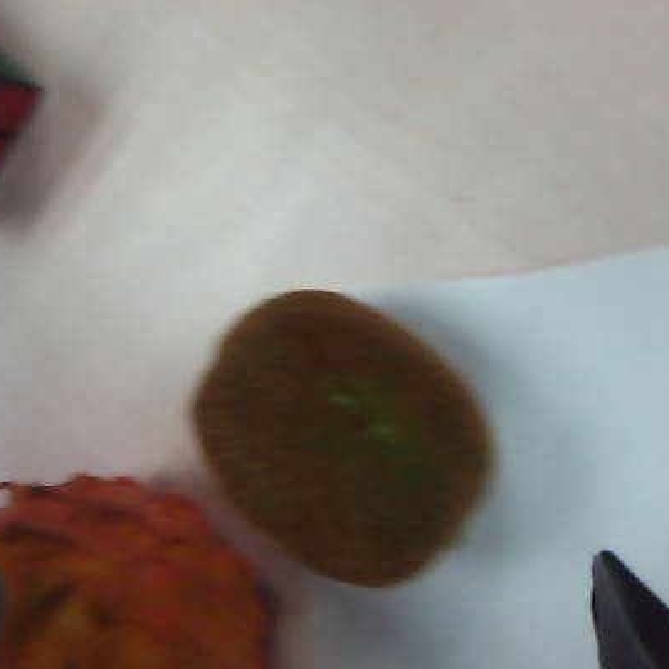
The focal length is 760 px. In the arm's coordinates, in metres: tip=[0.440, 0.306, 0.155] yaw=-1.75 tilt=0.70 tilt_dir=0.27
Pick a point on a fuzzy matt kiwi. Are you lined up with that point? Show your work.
Fuzzy matt kiwi: pixel (345, 434)
Where the gripper would land, going straight down: (436, 466)
Offset right in the image ≈ -0.018 m
Offset up in the image ≈ 0.006 m
Image right, in the arm's axes = (cos(yaw), sin(yaw)) = (cos(-1.75), sin(-1.75)) = (-0.178, -0.984)
Image up, in the arm's axes = (-sin(yaw), cos(yaw)) = (0.984, -0.178)
Move = offset right · image right + offset up · image up = -0.018 · (-0.178, -0.984) + 0.006 · (0.984, -0.178) = (0.009, 0.017) m
New position = tip + move = (0.440, 0.306) + (0.009, 0.017) = (0.449, 0.323) m
Distance to move = √(0.009² + 0.017²) = 0.019 m
Lined up (within 0.02 m)? 0.019 < 0.02, so yes
